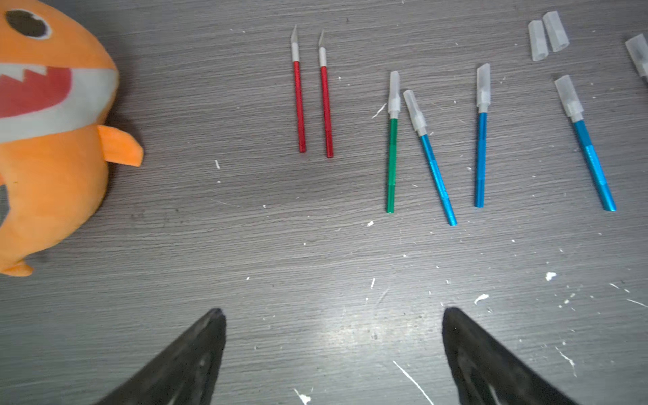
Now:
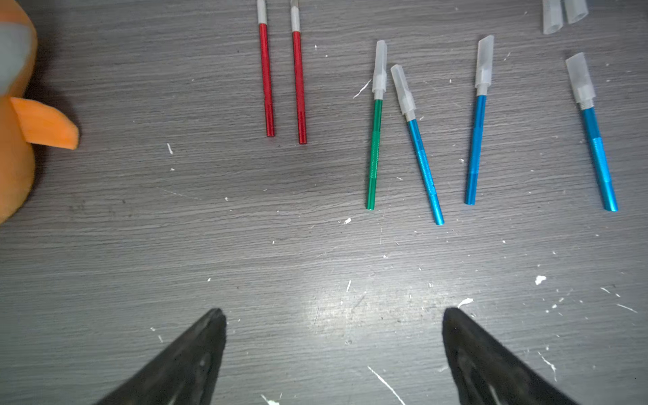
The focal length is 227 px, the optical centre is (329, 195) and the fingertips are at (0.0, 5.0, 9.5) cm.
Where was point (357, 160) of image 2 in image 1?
[377, 170]
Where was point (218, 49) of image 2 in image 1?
[259, 82]
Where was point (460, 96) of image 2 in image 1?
[464, 113]
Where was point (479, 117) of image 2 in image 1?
[482, 132]
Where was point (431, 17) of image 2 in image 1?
[435, 51]
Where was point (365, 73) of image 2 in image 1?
[382, 97]
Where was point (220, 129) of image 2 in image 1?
[260, 147]
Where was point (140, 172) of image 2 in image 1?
[191, 184]
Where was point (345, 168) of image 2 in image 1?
[367, 177]
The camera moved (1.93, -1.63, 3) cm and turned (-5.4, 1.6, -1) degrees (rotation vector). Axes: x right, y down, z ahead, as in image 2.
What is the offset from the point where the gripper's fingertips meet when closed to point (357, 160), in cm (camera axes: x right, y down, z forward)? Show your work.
Same point in image 1: (377, 170)
Lens distortion: small
Corrected for the turn = (377, 170) rotated by (5.4, -1.6, 1) degrees = (372, 149)
Shift in x = 372 - 357 = 15 px
Pixels from centre = 372 - 329 = 43 px
Depth = (focal length × move right - pixels from centre × move ahead) / shift = (227 × 1.93 - 43 × 3) / 15 = (438.11 - 129) / 15 = 309.11 / 15 = 20.6 cm
Right of the camera ≈ 2.5 cm
Down from the camera ≈ -3.0 cm
From the fingertips = (right, down, depth) - fingertips = (2.5, -3.0, 20.6) - (0.0, 5.0, 9.5) = (2.5, -8.0, 11.1) cm
Between the fingers? no
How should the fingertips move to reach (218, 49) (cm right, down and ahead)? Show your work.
Same point in image 1: (259, 82)
Lens distortion: small
Corrected for the turn = (259, 82) rotated by (5.4, -1.6, 1) degrees = (250, 51)
Shift in x = 250 - 218 = 32 px
Pixels from centre = 250 - 329 = -79 px
Depth = (focal length × move right - pixels from centre × move ahead) / shift = (227 × 1.93 - (-79) × 3) / 32 = (438.11 - (-237)) / 32 = 675.11 / 32 = 21.1 cm
Right of the camera ≈ -10.4 cm
Down from the camera ≈ -12.7 cm
From the fingertips = (right, down, depth) - fingertips = (-10.4, -12.7, 21.1) - (0.0, 5.0, 9.5) = (-10.4, -17.7, 11.6) cm
Between the fingers? no
